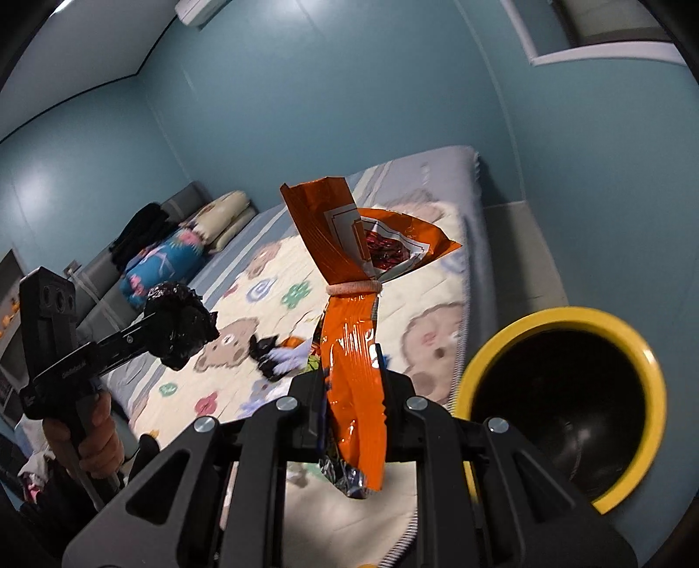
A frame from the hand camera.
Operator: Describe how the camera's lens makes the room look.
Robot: The wide-angle view looks distorted, with the room tilted and dark corners at the image edges.
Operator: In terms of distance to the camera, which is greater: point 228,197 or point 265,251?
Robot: point 228,197
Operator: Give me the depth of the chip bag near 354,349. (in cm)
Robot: 10
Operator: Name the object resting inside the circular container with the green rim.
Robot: The rim is yellow, and no object is clearly visible inside.
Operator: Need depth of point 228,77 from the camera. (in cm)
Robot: 144
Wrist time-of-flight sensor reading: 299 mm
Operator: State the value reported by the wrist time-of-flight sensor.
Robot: The wrist time-of-flight sensor reports 299 mm.
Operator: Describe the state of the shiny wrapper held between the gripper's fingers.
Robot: It is crumpled and pinched in at the middle.
